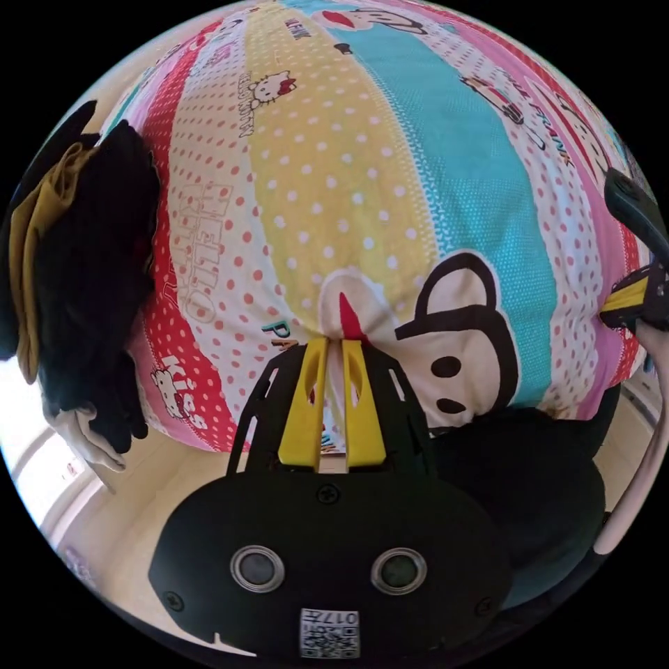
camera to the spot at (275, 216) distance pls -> It's roughly 12.6 centimeters from the lens.
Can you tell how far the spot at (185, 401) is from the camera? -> 21.5 centimeters, roughly.
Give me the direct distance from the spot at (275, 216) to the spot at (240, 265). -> Best guess: 4.9 centimeters.
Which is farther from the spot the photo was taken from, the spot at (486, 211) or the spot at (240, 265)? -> The spot at (240, 265) is deeper.
